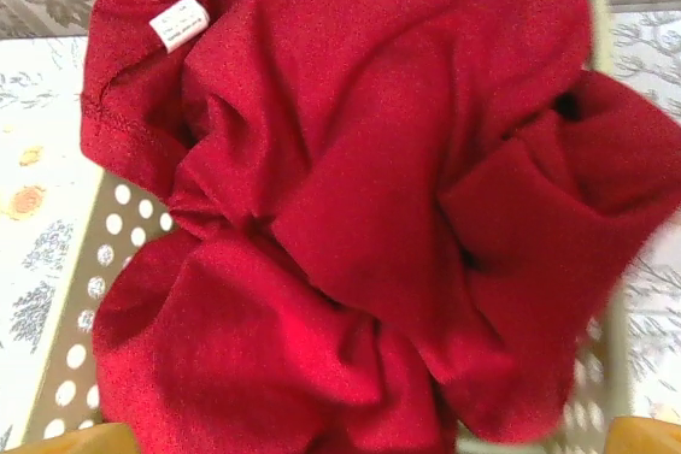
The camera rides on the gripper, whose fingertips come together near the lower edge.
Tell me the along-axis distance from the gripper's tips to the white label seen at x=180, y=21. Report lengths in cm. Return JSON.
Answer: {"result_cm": 18.5}
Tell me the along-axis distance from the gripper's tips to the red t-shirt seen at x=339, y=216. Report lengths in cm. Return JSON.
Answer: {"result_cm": 9.8}
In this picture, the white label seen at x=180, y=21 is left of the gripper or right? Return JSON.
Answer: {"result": "left"}
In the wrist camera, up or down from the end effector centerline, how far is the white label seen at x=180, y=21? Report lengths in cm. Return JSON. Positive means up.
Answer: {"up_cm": 8.3}
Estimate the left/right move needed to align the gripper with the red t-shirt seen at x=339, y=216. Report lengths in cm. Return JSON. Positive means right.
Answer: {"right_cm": -1.1}
